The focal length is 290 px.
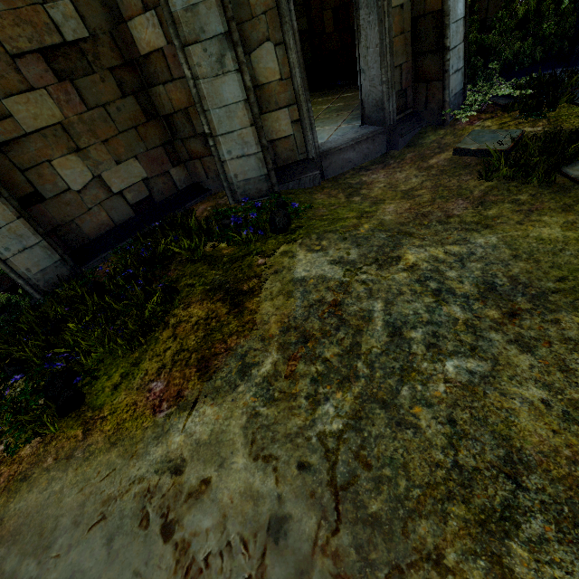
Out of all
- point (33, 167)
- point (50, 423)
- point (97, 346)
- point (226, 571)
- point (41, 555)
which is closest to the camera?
point (226, 571)

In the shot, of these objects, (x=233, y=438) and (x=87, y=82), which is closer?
(x=233, y=438)

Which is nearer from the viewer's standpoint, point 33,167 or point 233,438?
point 233,438

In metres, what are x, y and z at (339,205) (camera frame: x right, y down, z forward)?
(0.85, -1.42, 4.91)

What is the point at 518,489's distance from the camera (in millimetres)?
1706

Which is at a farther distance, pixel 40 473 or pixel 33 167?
pixel 33 167

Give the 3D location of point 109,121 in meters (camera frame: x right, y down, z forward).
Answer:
(-3.15, -2.93, 5.06)

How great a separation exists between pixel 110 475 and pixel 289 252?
9.76 ft

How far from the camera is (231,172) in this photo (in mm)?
5258

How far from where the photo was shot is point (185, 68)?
4367 mm

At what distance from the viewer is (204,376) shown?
2.83 m

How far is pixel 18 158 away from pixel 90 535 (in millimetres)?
5222

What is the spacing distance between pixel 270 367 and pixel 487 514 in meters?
1.78

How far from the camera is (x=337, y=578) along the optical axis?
1.61 m

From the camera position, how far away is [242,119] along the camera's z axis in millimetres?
4770

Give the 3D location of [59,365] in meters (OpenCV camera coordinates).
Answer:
(-2.55, 0.84, 3.21)

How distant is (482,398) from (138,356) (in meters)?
3.29

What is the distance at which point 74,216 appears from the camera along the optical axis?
16.7 ft

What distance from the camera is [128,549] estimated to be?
1953 mm

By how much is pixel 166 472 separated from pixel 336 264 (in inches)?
105

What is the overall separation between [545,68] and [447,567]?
9.78 meters

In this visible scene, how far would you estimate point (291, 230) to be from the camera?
440cm

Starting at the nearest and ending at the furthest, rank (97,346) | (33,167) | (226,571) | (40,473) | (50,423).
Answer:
(226,571) → (40,473) → (50,423) → (97,346) → (33,167)
